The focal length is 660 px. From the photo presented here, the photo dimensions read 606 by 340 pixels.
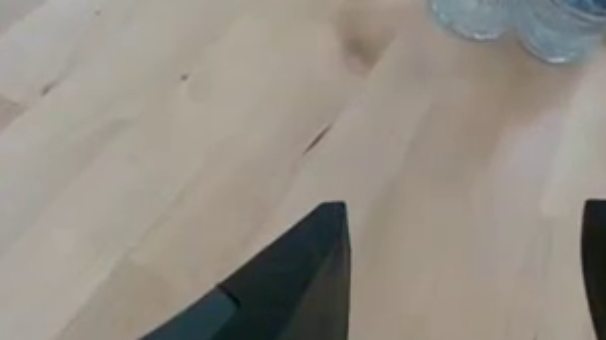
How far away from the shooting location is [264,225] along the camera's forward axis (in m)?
0.36

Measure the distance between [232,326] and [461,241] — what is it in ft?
1.10

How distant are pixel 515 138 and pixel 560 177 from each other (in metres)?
0.04

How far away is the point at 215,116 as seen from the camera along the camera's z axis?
399 millimetres

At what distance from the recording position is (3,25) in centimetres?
40.3

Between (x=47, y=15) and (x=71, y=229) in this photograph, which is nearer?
(x=71, y=229)

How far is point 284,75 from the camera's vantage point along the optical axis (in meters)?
0.43

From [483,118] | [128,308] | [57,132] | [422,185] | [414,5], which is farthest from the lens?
[414,5]

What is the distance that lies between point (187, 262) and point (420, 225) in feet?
0.44

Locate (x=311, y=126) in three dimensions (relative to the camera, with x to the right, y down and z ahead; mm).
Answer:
(6, -28, 411)

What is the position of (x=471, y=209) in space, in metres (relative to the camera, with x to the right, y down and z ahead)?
(0.105, 0.025, 0.402)

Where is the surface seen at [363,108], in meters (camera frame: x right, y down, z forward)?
(0.041, -0.041, 0.430)

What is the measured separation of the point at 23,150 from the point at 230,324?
32.2cm

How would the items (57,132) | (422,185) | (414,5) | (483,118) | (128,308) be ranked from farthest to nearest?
(414,5), (483,118), (422,185), (57,132), (128,308)

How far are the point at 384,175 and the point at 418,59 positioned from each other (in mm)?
114

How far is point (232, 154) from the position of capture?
1.268 ft

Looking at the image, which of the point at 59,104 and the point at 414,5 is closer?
the point at 59,104

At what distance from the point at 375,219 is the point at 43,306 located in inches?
6.81

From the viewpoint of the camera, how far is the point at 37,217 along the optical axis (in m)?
0.34

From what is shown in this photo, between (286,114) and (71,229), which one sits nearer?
(71,229)

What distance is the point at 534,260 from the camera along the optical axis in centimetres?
39.0

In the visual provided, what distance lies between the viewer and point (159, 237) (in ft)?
1.14

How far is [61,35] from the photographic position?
1.340ft
